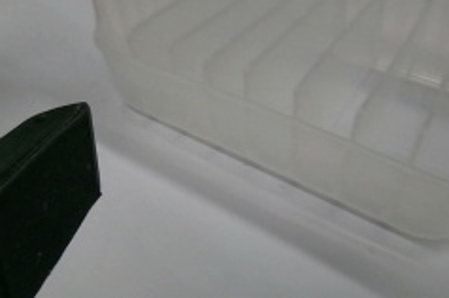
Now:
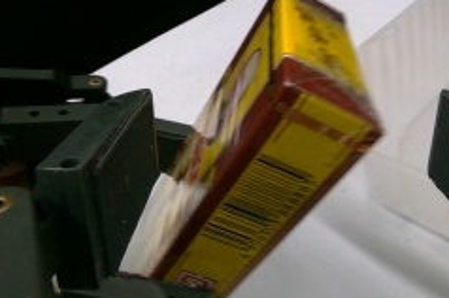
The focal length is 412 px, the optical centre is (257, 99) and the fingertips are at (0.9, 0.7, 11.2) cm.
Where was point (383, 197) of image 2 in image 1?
[131, 99]
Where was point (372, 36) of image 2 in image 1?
out of view
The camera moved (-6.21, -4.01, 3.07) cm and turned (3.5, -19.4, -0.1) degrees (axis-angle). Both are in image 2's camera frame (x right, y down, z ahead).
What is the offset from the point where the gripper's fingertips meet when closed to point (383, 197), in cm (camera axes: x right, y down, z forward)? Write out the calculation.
Match in image 1: (131, 99)
Lens distortion: small
Without the rotation = (131, 99) rotated by (-3.5, 19.4, 0.1) degrees = (274, 124)
Disparity in x = 274 - 383 = -109 px
Pixels from centre = 274 - 257 = 17 px
Depth = (focal length * move right - pixels from centre * move ahead) / disparity = (412 * (-6.21) - 17 * 3.07) / (-109) = (-2558.52 - 52.19) / (-109) = -2610.71 / (-109) = 24.0 cm
Right of the camera = (x - centre x) * depth / focal length = (383 - 257) * 24.0 / 412 = 7.3 cm
Down from the camera = (y - centre y) * depth / focal length = (197 - 99) * 24.0 / 412 = 5.7 cm
Offset = (right, down, depth) - fingertips = (7.3, 5.7, 24.0) - (0.9, 0.7, 11.2) = (6.4, 5.0, 12.8) cm
Would closing now pinch that exact spot? no
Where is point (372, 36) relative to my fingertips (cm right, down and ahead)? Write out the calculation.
Match in image 1: out of view, so can't triangulate
Depth ~ 22.9 cm
Right of the camera = (x - centre x) * depth / focal length = (372 - 257) * 22.9 / 412 = 6.4 cm
Down from the camera = (y - centre y) * depth / focal length = (36 - 99) * 22.9 / 412 = -3.5 cm
Offset = (right, down, depth) - fingertips = (6.4, -3.5, 22.9) - (0.9, 0.7, 11.2) = (5.5, -4.2, 11.7) cm
Would closing now pinch that exact spot? no
